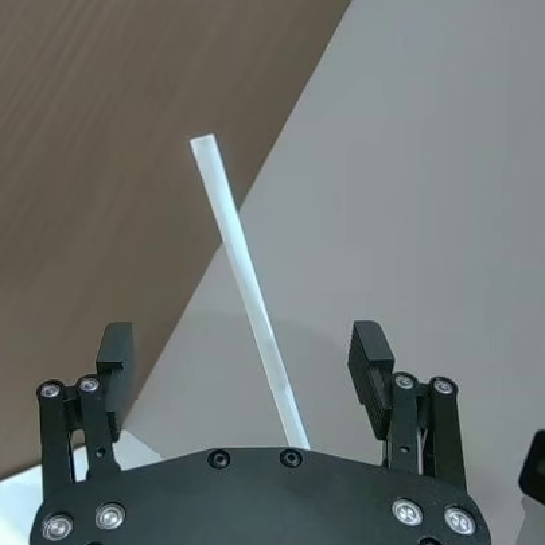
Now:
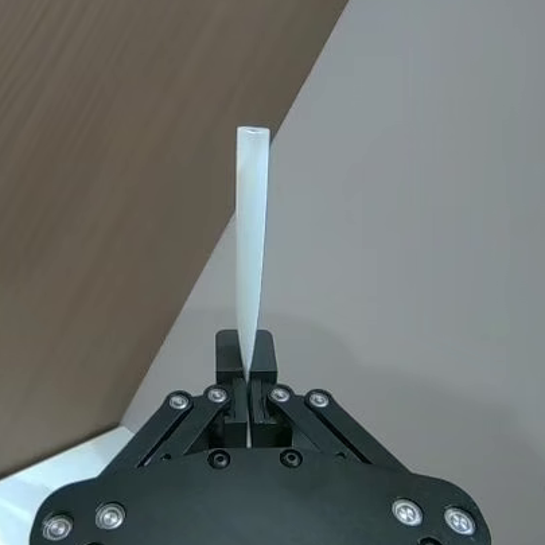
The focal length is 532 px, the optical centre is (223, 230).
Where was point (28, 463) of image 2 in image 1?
[34, 463]
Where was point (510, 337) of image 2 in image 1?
[502, 340]
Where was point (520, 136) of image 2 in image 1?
[510, 144]
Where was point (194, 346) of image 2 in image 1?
[195, 350]
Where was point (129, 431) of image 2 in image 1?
[133, 433]
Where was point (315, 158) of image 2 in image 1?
[311, 166]
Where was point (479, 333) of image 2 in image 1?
[472, 336]
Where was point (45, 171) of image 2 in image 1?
[46, 184]
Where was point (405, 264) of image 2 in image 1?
[399, 269]
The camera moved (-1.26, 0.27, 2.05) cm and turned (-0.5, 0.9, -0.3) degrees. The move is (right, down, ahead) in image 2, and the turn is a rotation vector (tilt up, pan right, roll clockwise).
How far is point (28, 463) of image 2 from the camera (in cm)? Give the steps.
Same point in image 1: (34, 463)
Lens distortion: small
Corrected for the turn = (34, 463) rotated by (0.5, -0.9, 0.3) degrees = (24, 458)
Shift in y = 458 - 463 = -5 px, too small to triangulate
Depth ≈ 55.3 cm
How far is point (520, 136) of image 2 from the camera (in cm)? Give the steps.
Same point in image 1: (510, 144)
Lens distortion: small
Corrected for the turn = (510, 144) rotated by (0.5, -0.9, 0.3) degrees = (500, 141)
Shift in x = 500 - 520 = -20 px
Pixels from centre = 500 - 223 = 277 px
Depth = (focal length × move right - pixels from centre × move ahead) / shift = (532 × (-1.26) - 277 × 2.05) / (-20) = (-670.32 - 567.85) / (-20) = -1238.17 / (-20) = 61.9 cm
